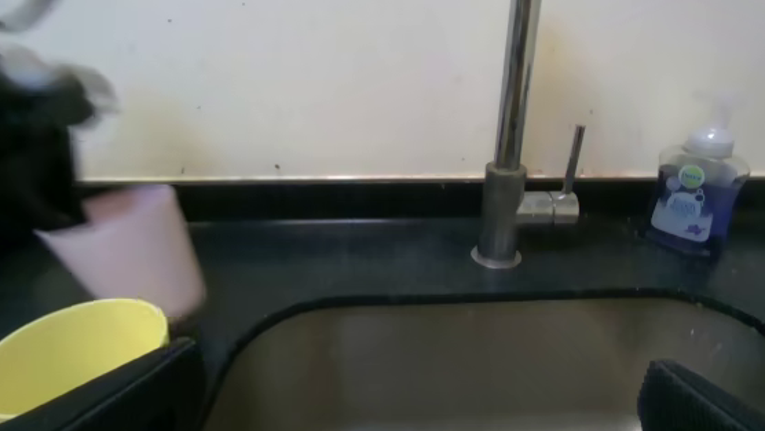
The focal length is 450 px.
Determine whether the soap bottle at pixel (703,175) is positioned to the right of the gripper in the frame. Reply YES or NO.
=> YES
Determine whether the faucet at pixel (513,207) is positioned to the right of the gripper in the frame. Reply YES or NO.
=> YES
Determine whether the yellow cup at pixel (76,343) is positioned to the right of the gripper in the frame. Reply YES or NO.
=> NO
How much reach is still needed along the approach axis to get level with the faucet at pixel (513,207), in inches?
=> 10.3 in ahead.
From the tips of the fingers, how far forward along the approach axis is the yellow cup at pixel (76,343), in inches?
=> Estimated 3.2 in.
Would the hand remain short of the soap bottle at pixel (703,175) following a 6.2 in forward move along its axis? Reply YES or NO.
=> YES
